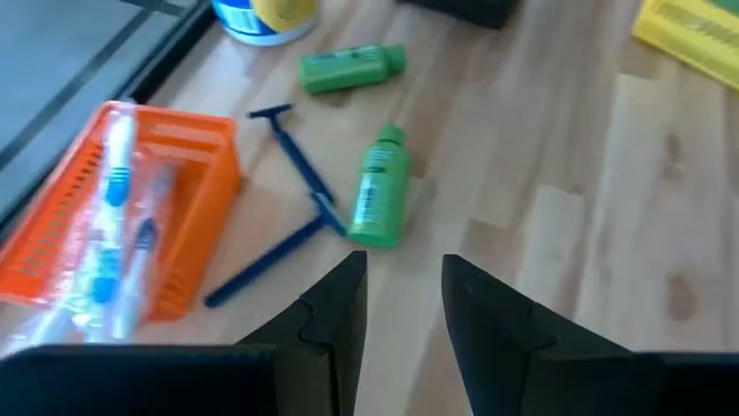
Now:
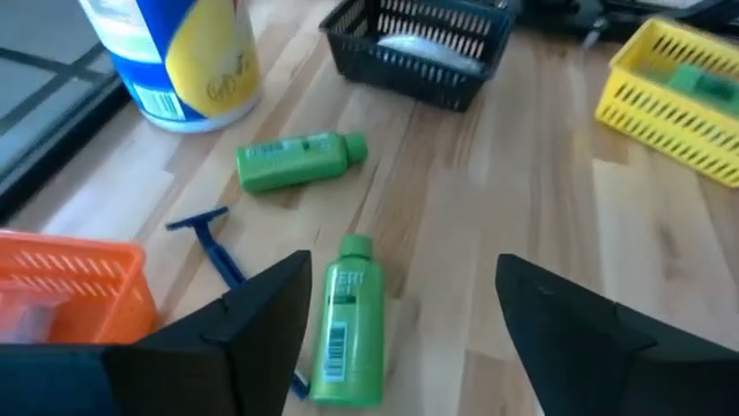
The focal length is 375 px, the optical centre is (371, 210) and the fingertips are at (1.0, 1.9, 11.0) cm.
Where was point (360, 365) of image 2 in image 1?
[385, 214]
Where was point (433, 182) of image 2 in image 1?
[461, 91]
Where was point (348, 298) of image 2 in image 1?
[379, 169]
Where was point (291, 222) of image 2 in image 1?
[341, 118]
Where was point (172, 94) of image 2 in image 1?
[250, 11]
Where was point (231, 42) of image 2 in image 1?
out of view
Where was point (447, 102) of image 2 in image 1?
[483, 20]
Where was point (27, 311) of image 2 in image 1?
[159, 172]
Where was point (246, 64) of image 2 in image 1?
out of view
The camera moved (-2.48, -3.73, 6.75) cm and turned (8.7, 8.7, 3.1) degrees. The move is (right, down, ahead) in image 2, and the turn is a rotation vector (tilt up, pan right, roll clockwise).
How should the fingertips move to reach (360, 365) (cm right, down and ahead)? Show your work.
Match in image 1: (385, 214)
Lens distortion: small
Without the rotation = (385, 214) rotated by (-8.7, -8.7, -3.1) degrees = (329, 273)
Shift in y = 273 − 365 = -92 px
Pixels from centre = 273 − 210 = 63 px
Depth = (focal length × move down − pixels from centre × move ahead) ÷ shift = (375 × (-3.73) − 63 × 6.75) ÷ (-92) = (-1398.75 − 425.25) ÷ (-92) = -1824 ÷ (-92) = 19.8 cm
Right of the camera = (x − centre x) × depth ÷ focal length = (360 − 371) × 19.8 ÷ 375 = -0.6 cm
Down from the camera = (y − centre y) × depth ÷ focal length = (365 − 210) × 19.8 ÷ 375 = 8.2 cm
Offset = (right, down, depth) − fingertips = (-0.6, 8.2, 19.8) − (1.0, 1.9, 11.0) = (-1.6, 6.3, 8.8) cm
If I closed now, would that point be between the fingertips? no
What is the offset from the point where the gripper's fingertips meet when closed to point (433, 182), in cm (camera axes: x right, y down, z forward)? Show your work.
Match in image 1: (461, 91)
Lens distortion: small
Without the rotation = (461, 91) rotated by (-8.7, -8.7, -3.1) degrees = (396, 150)
Shift in x = 396 − 433 = -37 px
Pixels from centre = 396 − 371 = 25 px
Depth = (focal length × move right − pixels from centre × move ahead) ÷ shift = (375 × (-2.48) − 25 × 6.75) ÷ (-37) = (-930 − 168.75) ÷ (-37) = -1098.75 ÷ (-37) = 29.7 cm
Right of the camera = (x − centre x) × depth ÷ focal length = (433 − 371) × 29.7 ÷ 375 = 4.9 cm
Down from the camera = (y − centre y) × depth ÷ focal length = (182 − 210) × 29.7 ÷ 375 = -2.2 cm
Offset = (right, down, depth) − fingertips = (4.9, -2.2, 29.7) − (1.0, 1.9, 11.0) = (3.9, -4.1, 18.7) cm
If I closed now, would that point be between the fingertips? no
